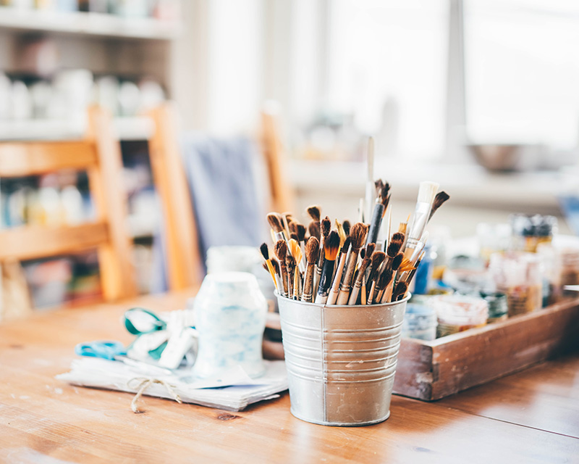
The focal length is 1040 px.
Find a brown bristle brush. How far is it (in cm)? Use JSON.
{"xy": [352, 260], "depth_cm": 99.9}
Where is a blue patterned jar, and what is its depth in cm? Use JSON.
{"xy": [229, 324], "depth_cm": 112.9}
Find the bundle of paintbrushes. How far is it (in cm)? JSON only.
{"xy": [350, 253], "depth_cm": 100.3}
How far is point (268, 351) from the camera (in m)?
1.240
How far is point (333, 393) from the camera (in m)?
1.025
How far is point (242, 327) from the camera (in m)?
1.134
